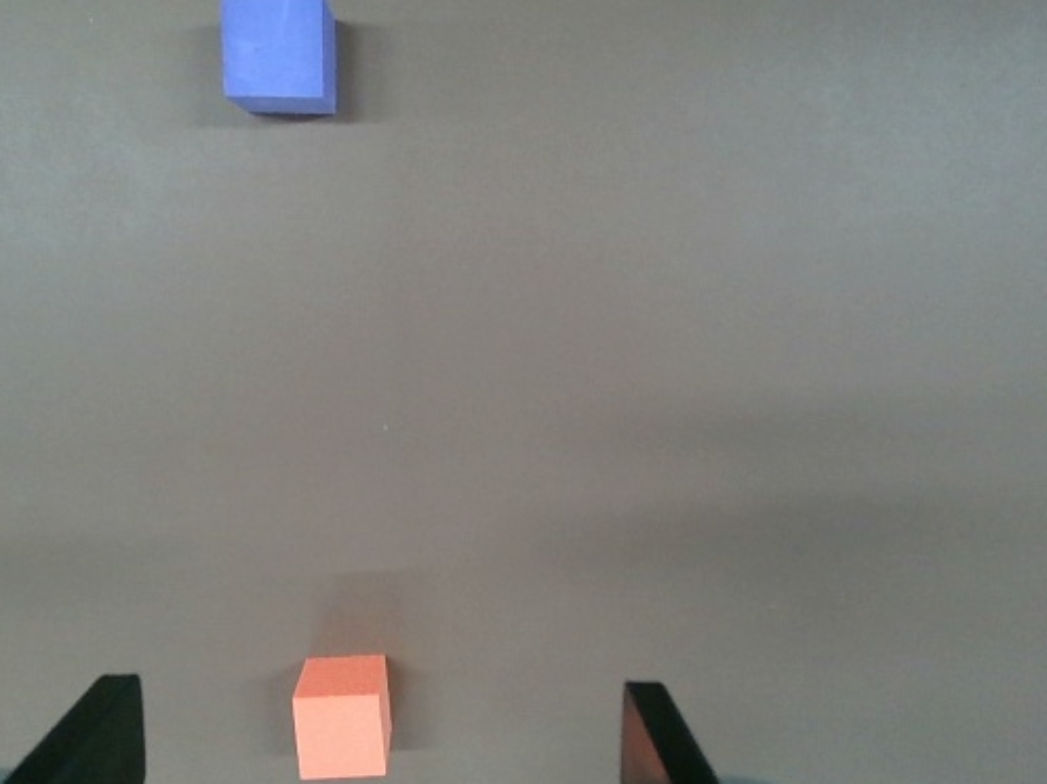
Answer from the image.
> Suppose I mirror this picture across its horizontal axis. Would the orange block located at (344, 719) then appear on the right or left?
left
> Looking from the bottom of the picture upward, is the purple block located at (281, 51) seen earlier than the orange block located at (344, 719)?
no
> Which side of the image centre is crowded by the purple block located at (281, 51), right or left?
left
